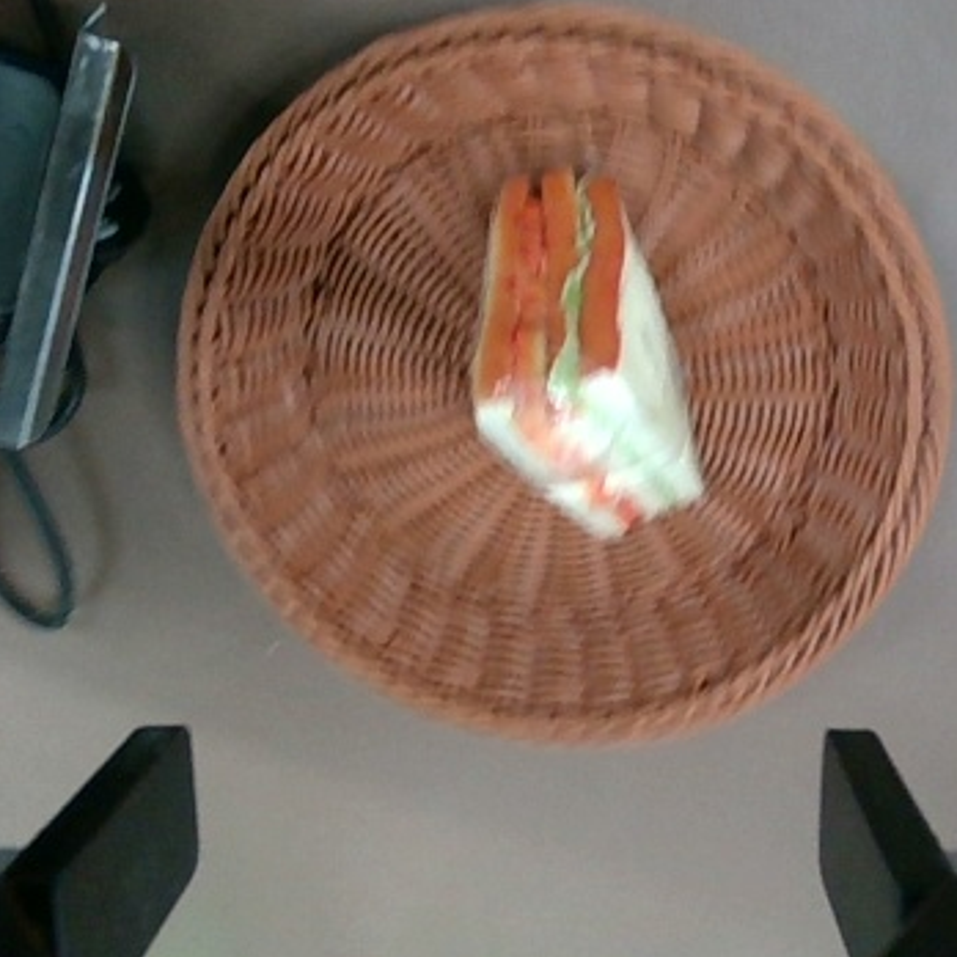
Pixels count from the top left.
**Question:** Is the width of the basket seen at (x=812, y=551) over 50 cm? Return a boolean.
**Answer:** false

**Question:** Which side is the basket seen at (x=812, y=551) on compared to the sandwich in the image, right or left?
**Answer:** right

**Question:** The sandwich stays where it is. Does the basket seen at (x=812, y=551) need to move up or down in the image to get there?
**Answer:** up

